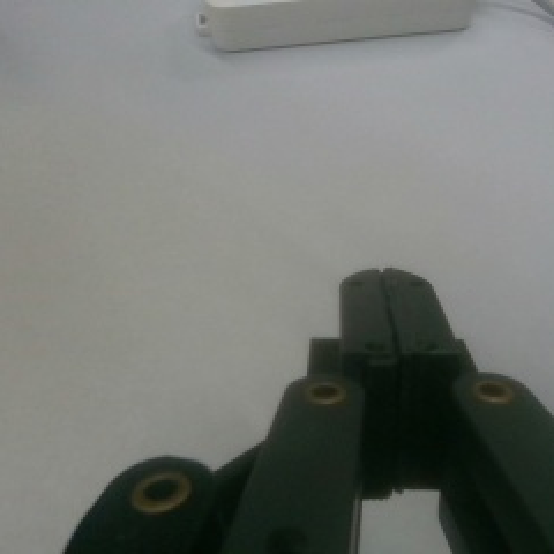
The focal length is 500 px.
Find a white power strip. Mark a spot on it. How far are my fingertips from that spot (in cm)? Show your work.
Where the fingertips would meet: at (375, 306), depth ≈ 11.2 cm
White power strip: at (245, 24), depth ≈ 29.3 cm
Ahead = object depth − fingertip depth = 29.3 − 11.2 = 18.1 cm
Right of the fingertips ≈ -6.2 cm
Down from the fingertips ≈ -15.5 cm
Total distance = √(ahead² + right² + down²) = √(18.1² + (-6.2)² + (-15.5)²) = 24.6 cm
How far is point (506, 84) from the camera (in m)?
0.296
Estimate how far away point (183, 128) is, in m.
0.267
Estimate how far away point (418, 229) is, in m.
0.229
